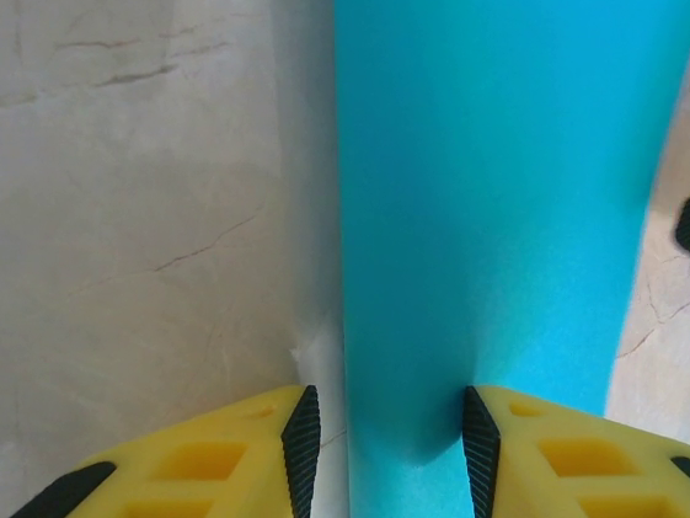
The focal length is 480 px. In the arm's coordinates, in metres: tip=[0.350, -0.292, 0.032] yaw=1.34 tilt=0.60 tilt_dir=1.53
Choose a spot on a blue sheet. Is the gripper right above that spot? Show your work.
Blue sheet: at (512, 59)
Spot straight below the gripper: (377, 395)
Offset right in the image ≈ 0.028 m
Offset up in the image ≈ 0.064 m
Image right, in the arm's axes = (cos(yaw), sin(yaw)) = (cos(1.34), sin(1.34)) = (0.229, 0.973)
Image up, in the arm's axes = (-sin(yaw), cos(yaw)) = (-0.973, 0.229)
Move = offset right × image right + offset up × image up = 0.028 × (0.229, 0.973) + 0.064 × (-0.973, 0.229) = (-0.056, 0.042) m
New position = tip + move = (0.350, -0.292) + (-0.056, 0.042) = (0.294, -0.250) m
Length of the move = √((-0.056)² + 0.042²) = 0.070 m
Lined up (within 0.02 m)? 0.070 ≥ 0.02, so no
